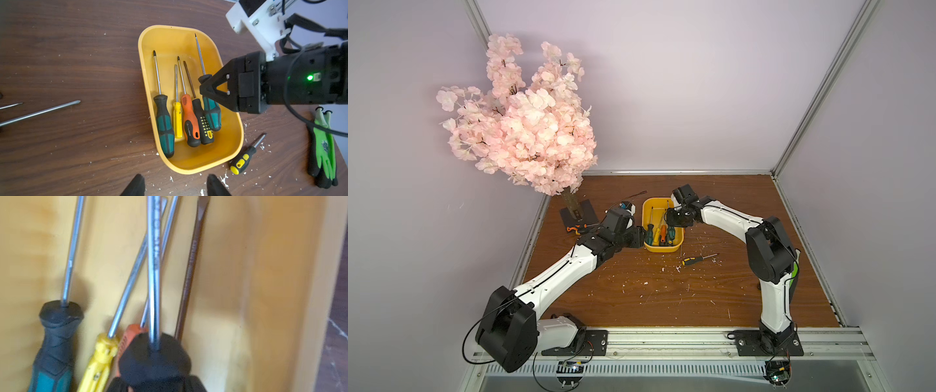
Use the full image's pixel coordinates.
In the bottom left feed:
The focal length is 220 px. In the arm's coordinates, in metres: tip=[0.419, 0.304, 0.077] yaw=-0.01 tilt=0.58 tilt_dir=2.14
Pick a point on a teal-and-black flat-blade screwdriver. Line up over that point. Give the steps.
Teal-and-black flat-blade screwdriver: at (153, 219)
Spot straight below the gripper: (147, 389)
Error right in the picture ≈ 0.009 m
Error up in the picture ≈ 0.064 m
Picture right, in the arm's axes = (cos(yaw), sin(yaw)) = (cos(-0.01), sin(-0.01)) = (1.000, -0.010)
Picture up, in the arm's axes = (-sin(yaw), cos(yaw)) = (0.010, 1.000)
Move = error right * picture right + error up * picture up = 0.009 * (1.000, -0.010) + 0.064 * (0.010, 1.000) = (0.010, 0.064) m
Goal = tip + move = (0.419, 0.304) + (0.010, 0.064) = (0.429, 0.368) m
Distance to move = sqrt(0.010^2 + 0.064^2) = 0.065 m
Lined up before the move (within 0.02 m)? 0.065 >= 0.02, so no
